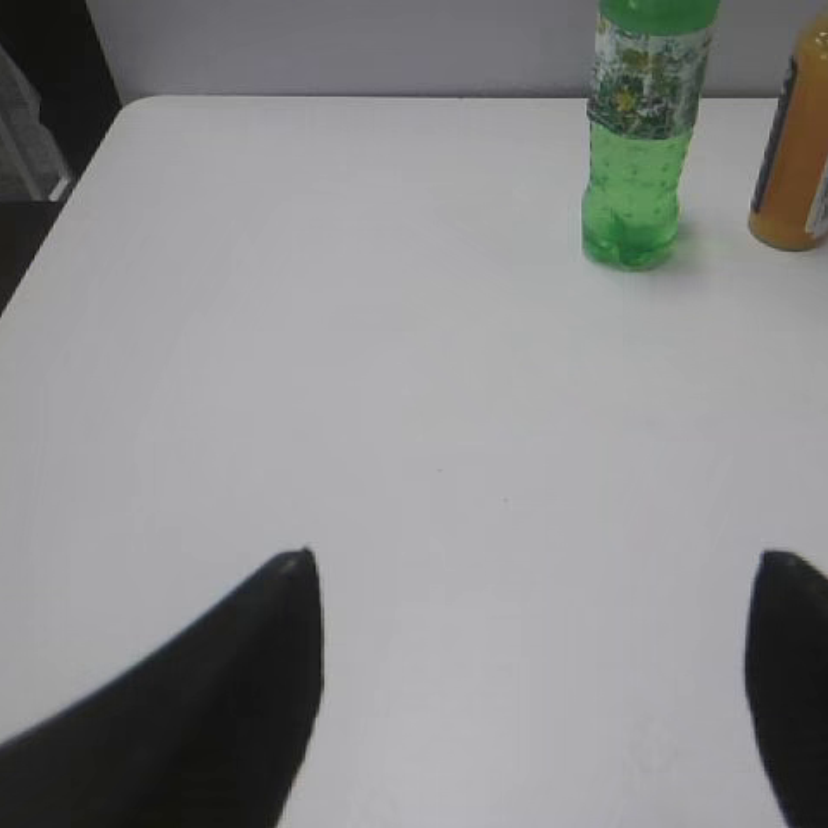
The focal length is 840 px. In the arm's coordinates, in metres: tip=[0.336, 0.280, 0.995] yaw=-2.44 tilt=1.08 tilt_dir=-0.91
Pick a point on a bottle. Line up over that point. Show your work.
Bottle: at (652, 42)
Going straight down, the gripper lands: below the picture
Error right in the picture ~ 0.071 m
Error up in the picture ~ 0.361 m
Picture right, in the arm's axes = (cos(yaw), sin(yaw)) = (cos(-2.44), sin(-2.44)) = (-0.764, -0.645)
Picture up, in the arm's axes = (-sin(yaw), cos(yaw)) = (0.645, -0.764)
Move = error right * picture right + error up * picture up = 0.071 * (-0.764, -0.645) + 0.361 * (0.645, -0.764) = (0.179, -0.322) m
New position = tip + move = (0.336, 0.280) + (0.179, -0.322) = (0.515, -0.042) m
Length of the move = sqrt(0.179**2 + (-0.322)**2) = 0.368 m
Lined up to begin with (within 0.02 m)? 0.368 >= 0.02, so no
